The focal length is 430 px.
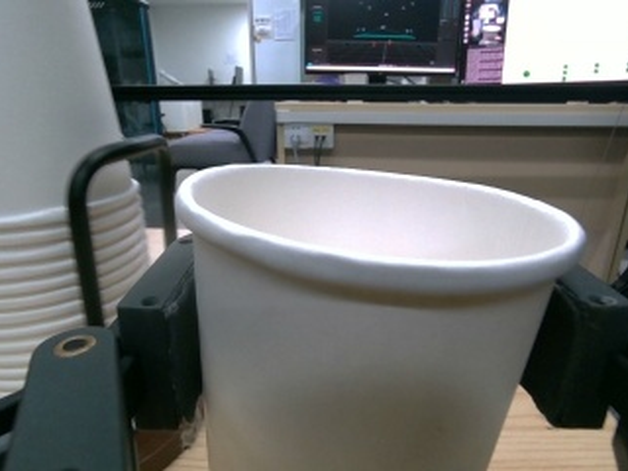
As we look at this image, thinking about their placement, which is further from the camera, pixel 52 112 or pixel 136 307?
pixel 52 112

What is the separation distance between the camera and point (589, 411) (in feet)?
0.23

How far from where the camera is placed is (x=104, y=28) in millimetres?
1693

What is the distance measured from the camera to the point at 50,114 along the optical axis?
13.5cm

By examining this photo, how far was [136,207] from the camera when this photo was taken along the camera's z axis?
171 mm

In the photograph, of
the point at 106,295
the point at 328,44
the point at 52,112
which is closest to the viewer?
the point at 52,112

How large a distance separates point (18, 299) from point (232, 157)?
3.24 meters

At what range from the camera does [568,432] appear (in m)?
0.19

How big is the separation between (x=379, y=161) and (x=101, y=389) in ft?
4.85

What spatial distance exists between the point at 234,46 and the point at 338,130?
3.12 meters

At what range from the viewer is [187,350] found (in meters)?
0.07

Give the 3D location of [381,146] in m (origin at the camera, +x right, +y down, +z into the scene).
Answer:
(0.232, -0.306, 1.458)

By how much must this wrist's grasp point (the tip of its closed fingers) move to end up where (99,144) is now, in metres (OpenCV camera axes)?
(-0.085, -0.038, 0.037)

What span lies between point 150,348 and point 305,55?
5.824ft

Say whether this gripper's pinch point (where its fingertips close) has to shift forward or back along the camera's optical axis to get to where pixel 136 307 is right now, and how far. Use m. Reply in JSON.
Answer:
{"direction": "back", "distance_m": 0.044}

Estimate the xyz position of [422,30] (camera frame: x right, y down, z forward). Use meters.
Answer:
(0.428, -0.805, 1.661)

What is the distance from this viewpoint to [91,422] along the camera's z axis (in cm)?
5.0

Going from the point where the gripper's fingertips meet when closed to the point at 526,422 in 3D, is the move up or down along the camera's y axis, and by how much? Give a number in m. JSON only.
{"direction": "down", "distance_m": 0.081}

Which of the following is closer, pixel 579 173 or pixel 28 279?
pixel 28 279

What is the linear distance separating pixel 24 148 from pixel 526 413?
23.3 centimetres

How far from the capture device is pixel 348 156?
4.882 ft

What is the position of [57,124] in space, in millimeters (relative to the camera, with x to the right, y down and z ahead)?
(-82, -36, 137)

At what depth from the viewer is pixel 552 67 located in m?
1.62

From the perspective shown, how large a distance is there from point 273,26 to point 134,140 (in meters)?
4.50

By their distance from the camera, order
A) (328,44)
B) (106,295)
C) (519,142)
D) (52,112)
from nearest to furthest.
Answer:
(52,112) → (106,295) → (519,142) → (328,44)

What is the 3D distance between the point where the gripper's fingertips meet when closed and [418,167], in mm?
1426

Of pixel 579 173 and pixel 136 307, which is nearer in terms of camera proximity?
pixel 136 307
